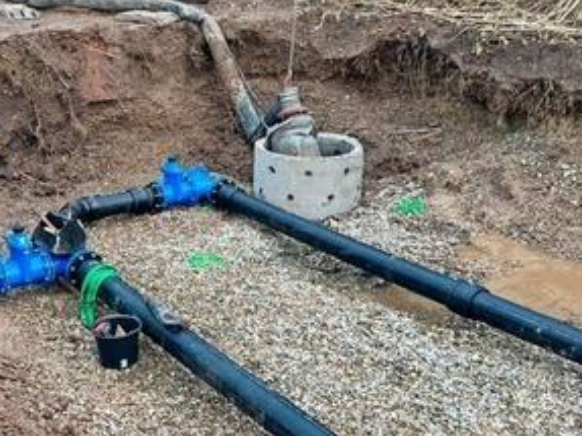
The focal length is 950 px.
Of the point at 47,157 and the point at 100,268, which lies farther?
the point at 47,157

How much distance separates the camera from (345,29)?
9693mm

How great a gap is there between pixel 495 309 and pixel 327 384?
45.1 inches

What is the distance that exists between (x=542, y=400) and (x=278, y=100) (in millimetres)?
4108

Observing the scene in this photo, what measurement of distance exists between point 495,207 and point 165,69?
11.8ft

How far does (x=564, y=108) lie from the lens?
8.56 metres

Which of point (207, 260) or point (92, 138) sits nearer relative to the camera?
point (207, 260)

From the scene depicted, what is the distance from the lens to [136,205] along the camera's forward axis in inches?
314

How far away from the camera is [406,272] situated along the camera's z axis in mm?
6524

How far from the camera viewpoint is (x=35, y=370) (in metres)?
5.73

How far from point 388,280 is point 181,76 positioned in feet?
12.9

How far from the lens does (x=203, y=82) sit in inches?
386

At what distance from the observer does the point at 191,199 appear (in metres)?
8.16

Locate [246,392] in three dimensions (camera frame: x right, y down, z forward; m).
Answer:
(-0.24, 0.89, 5.01)

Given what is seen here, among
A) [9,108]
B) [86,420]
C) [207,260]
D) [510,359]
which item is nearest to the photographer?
[86,420]

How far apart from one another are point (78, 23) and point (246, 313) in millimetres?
4328

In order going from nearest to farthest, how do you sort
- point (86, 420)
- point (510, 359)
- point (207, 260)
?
point (86, 420), point (510, 359), point (207, 260)

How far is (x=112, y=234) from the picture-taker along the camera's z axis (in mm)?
7840

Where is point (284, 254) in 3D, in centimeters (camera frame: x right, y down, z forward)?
(-6, 29, 766)

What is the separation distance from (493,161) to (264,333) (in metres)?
3.25

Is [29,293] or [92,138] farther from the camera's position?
[92,138]

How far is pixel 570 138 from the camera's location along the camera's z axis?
8517 mm

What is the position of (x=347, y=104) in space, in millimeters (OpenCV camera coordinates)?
(571, -1160, 9786)
